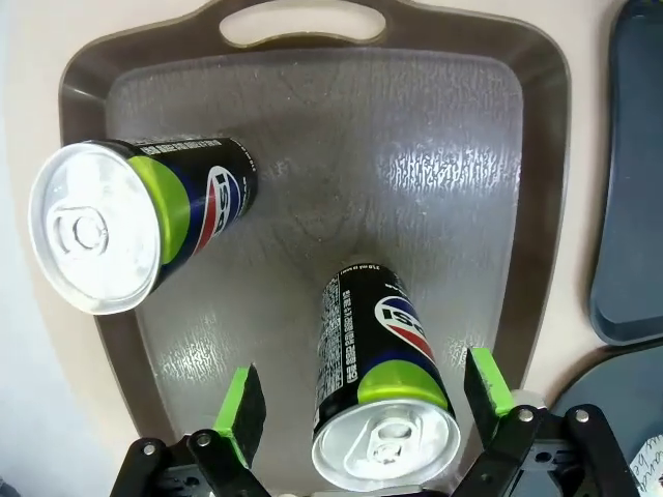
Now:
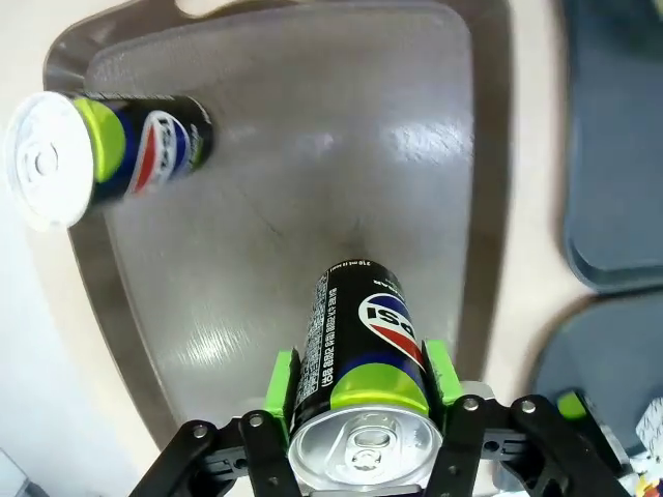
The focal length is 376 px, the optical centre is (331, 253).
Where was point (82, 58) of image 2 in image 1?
[104, 79]
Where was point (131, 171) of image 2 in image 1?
[194, 245]
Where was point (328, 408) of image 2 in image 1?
moved
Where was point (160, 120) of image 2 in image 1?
[217, 178]
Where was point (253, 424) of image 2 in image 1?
on the gripper
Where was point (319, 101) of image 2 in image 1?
[373, 155]
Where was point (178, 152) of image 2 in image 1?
[231, 210]
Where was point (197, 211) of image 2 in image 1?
[230, 260]
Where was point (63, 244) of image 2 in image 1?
hidden
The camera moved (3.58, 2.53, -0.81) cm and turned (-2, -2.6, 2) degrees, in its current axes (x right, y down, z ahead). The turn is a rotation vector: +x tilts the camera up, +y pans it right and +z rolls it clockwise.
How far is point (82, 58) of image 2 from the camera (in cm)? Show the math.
Match in image 1: (104, 79)
Lens distortion: too large to triangulate
Depth by eye ≈ 18.5 cm
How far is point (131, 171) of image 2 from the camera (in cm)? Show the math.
Match in image 1: (194, 245)
Lens distortion: too large to triangulate
Depth by eye ≈ 12.7 cm
